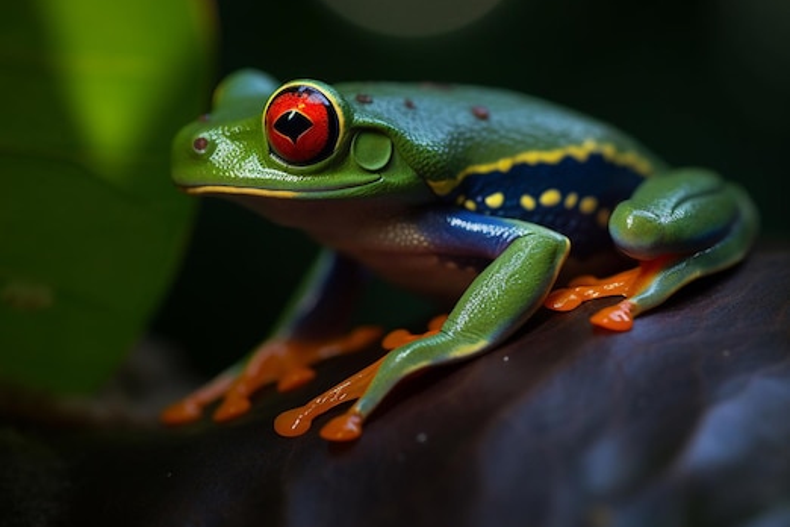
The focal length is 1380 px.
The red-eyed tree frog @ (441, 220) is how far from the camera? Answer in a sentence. Its depth is about 12.9 cm.
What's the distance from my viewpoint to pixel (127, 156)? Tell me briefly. Estimated at 13.3 cm.
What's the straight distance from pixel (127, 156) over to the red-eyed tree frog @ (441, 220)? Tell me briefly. Looks like 3.1 cm.
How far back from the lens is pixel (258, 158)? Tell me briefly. 12.4 cm from the camera.
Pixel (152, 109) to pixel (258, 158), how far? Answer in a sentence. My estimate is 1.5 cm.
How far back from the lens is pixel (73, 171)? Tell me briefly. Estimated at 13.2 cm.
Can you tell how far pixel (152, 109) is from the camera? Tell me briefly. Somewhere near 13.4 cm.
